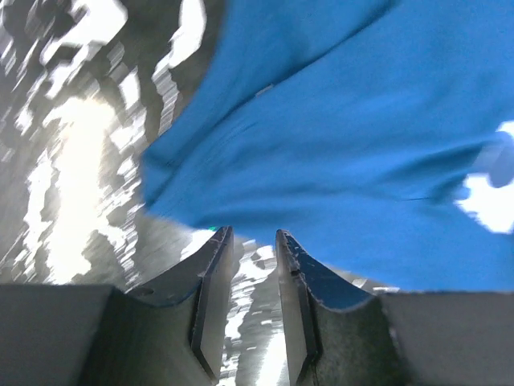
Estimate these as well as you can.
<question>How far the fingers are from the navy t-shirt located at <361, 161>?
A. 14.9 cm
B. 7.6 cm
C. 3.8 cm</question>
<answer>A.</answer>
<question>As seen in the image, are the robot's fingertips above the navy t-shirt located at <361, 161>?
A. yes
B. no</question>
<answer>B.</answer>
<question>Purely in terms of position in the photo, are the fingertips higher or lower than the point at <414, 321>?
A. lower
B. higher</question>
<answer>B.</answer>
